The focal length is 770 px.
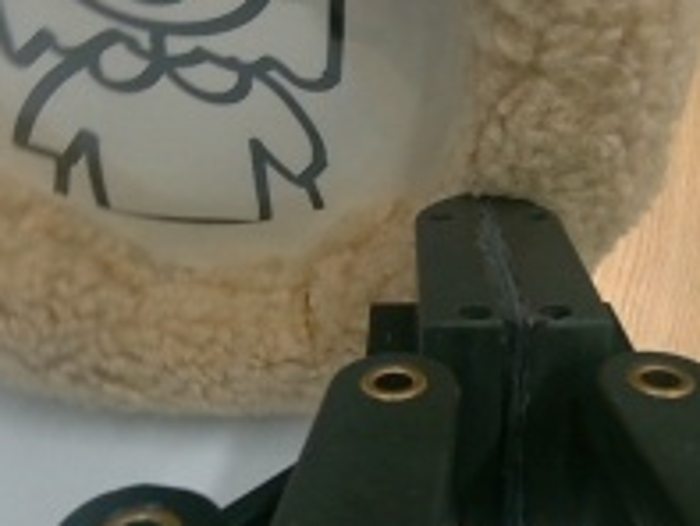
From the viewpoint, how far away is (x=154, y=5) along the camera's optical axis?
0.143m

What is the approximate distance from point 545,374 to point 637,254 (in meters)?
0.113

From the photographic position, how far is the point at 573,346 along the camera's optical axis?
0.083 metres

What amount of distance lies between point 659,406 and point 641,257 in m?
0.123

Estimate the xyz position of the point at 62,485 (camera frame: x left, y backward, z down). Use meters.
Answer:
(0.048, -0.135, 0.038)

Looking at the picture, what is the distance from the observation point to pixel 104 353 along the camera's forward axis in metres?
0.131

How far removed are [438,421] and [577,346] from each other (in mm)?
21

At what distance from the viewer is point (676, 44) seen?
10.1cm

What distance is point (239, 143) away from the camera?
154 mm

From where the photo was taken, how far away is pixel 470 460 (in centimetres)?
8.6

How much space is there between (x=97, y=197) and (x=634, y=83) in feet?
0.339

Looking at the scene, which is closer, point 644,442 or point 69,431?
point 644,442

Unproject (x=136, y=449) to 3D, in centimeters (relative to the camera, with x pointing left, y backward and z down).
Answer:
(3.5, -13.0, 3.1)

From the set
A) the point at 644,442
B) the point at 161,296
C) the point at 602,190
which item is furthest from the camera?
the point at 161,296

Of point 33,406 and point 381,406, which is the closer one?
point 381,406

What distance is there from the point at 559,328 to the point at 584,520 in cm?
2.2

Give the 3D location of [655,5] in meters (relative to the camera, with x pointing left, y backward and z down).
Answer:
(-0.041, -0.100, -0.034)

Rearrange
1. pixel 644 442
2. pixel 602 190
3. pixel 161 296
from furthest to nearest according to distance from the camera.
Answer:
1. pixel 161 296
2. pixel 602 190
3. pixel 644 442

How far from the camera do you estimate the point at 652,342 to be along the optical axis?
17.3 centimetres

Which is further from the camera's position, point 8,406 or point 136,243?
point 136,243

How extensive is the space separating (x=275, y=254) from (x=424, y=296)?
0.068 m

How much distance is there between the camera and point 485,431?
0.280ft

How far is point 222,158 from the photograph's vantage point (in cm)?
15.5
